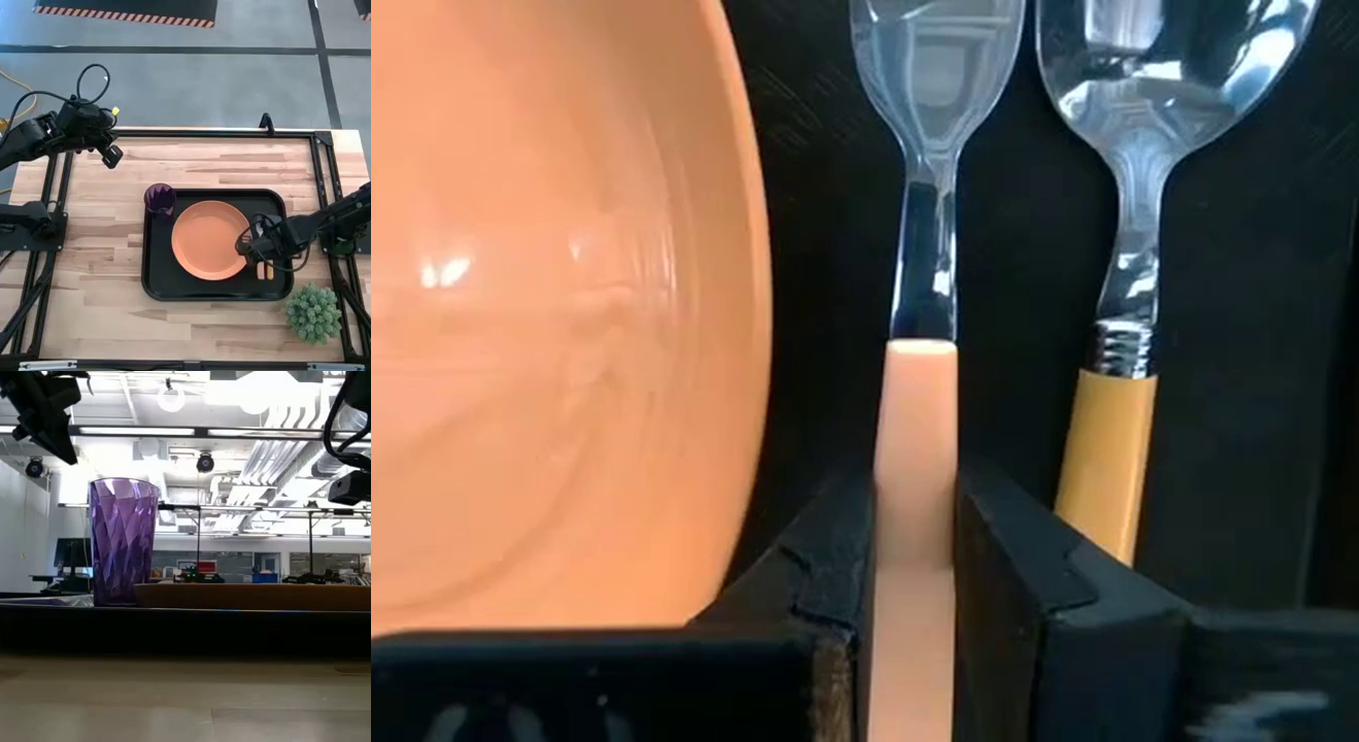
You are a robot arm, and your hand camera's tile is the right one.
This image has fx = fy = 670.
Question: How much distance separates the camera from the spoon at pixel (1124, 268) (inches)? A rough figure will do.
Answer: 5 in

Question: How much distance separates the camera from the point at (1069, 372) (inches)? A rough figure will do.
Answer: 5 in

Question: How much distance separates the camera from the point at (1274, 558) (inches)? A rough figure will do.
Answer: 5 in

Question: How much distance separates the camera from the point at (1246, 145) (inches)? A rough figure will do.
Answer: 5 in

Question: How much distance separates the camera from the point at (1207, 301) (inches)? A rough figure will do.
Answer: 5 in

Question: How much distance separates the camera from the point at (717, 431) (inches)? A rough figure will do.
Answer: 5 in

